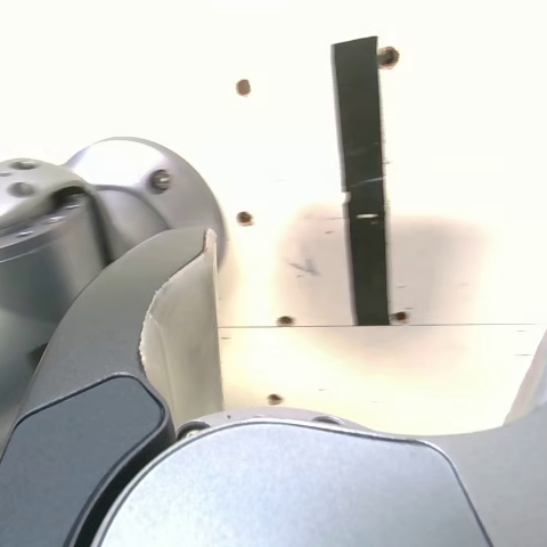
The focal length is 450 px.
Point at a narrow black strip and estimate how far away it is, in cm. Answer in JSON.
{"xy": [353, 57], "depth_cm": 19.2}
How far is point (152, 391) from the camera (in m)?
0.070
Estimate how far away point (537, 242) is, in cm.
21.1
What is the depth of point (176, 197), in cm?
22.9
